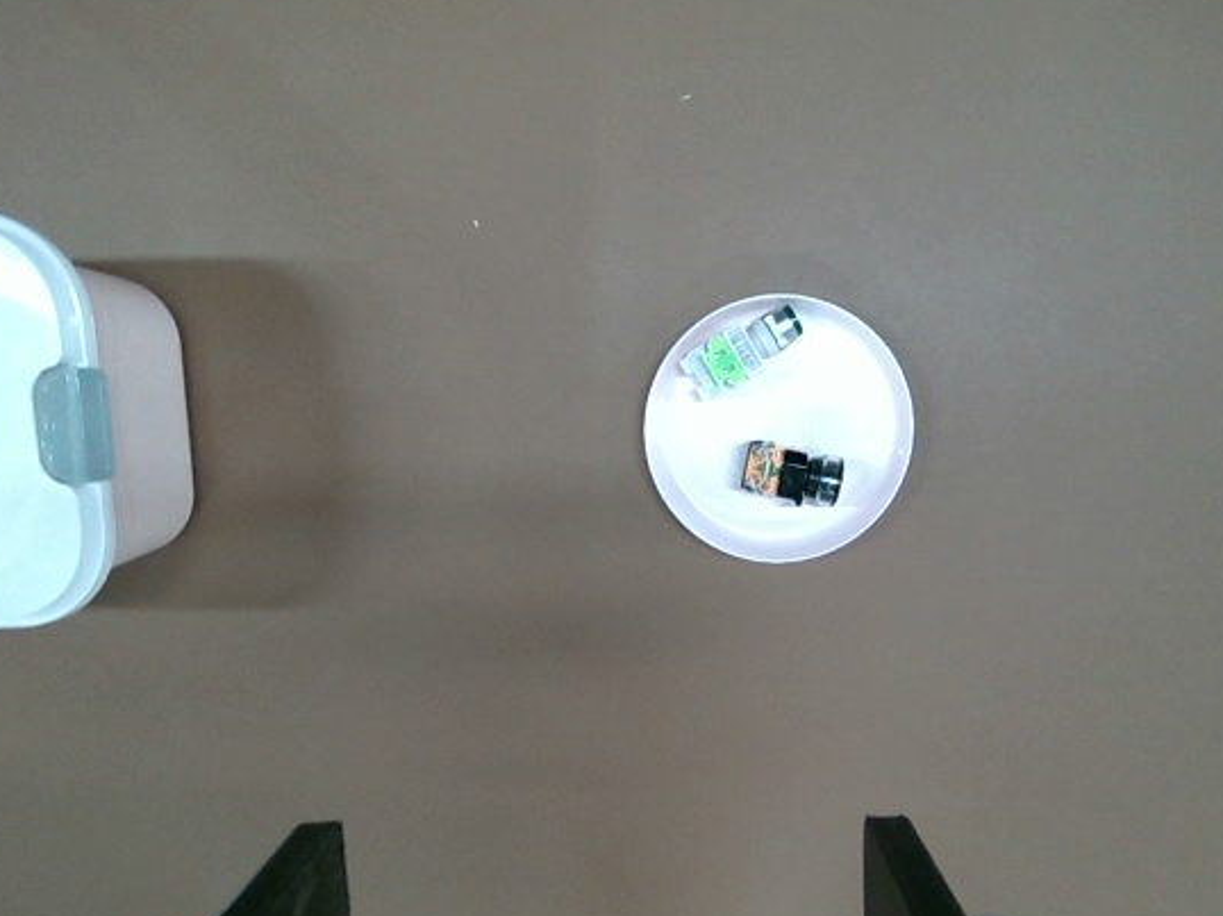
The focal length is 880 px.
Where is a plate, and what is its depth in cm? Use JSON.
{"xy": [830, 396], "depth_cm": 61.4}
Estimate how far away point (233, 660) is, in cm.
67.6
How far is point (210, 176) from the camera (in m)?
0.62
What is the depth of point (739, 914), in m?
0.68
